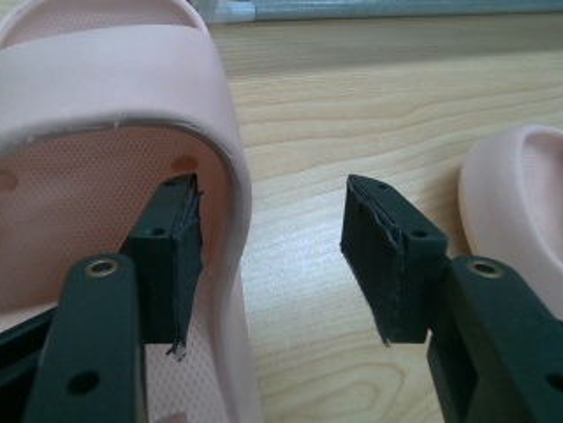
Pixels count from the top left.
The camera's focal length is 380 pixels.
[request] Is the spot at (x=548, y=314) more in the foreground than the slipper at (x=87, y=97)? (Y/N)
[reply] Y
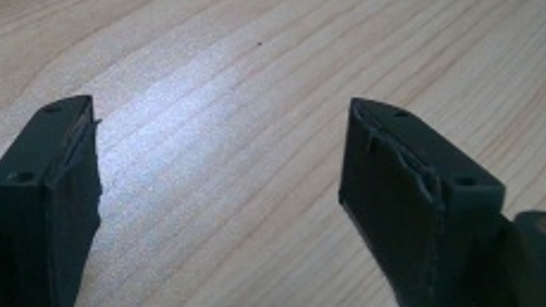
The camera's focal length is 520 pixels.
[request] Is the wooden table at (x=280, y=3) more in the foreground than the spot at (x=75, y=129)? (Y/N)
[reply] N
